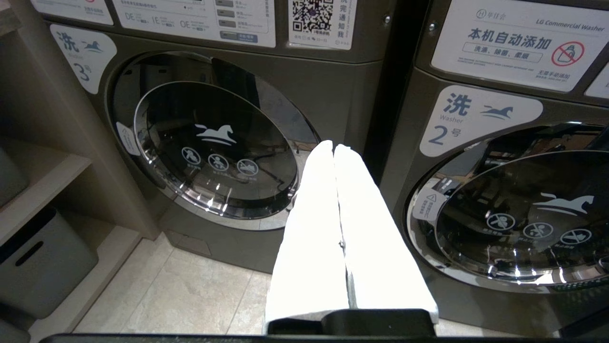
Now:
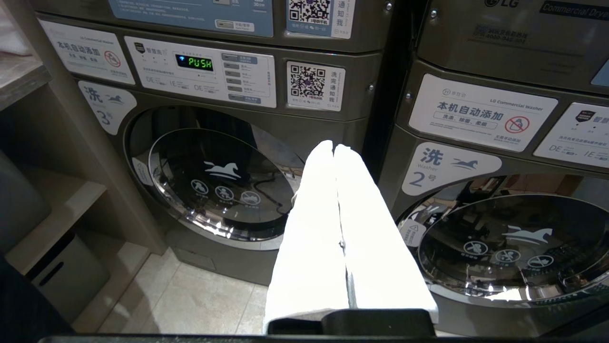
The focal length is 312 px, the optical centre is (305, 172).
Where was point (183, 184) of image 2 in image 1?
[173, 152]
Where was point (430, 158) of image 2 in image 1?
[455, 107]
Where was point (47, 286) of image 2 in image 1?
[25, 266]
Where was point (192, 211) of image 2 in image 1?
[181, 185]
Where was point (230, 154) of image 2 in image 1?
[224, 113]
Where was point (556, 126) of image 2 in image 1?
out of view
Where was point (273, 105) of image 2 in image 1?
[272, 43]
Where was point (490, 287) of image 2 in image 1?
[516, 270]
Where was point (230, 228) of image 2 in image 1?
[224, 206]
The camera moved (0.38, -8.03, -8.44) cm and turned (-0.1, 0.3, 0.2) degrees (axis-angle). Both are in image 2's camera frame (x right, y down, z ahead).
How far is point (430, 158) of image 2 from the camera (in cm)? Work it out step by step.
Match in image 1: (455, 107)
Lens distortion: small
Without the rotation = (455, 107) rotated by (0.1, -0.3, -0.2) degrees = (453, 106)
Parallax in y = 106 − 158 = -52 px
Pixels from centre = 106 − 172 = -66 px
Depth = (focal length × move down − pixels from centre × move ahead) ÷ parallax = (312 × (-8.03) − (-66) × (-8.44)) ÷ (-52) = (-2505.36 − 557.04) ÷ (-52) = -3062.4 ÷ (-52) = 58.9 cm
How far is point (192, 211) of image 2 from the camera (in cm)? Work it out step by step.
Match in image 1: (181, 185)
Lens distortion: small
Without the rotation = (181, 185) rotated by (0.1, -0.3, -0.2) degrees = (179, 185)
Parallax in y = 185 − 211 = -26 px
Pixels from centre = 185 − 172 = 13 px
Depth = (focal length × move down − pixels from centre × move ahead) ÷ parallax = (312 × (-8.03) − 13 × (-8.44)) ÷ (-26) = (-2505.36 − (-109.72)) ÷ (-26) = -2395.64 ÷ (-26) = 92.1 cm
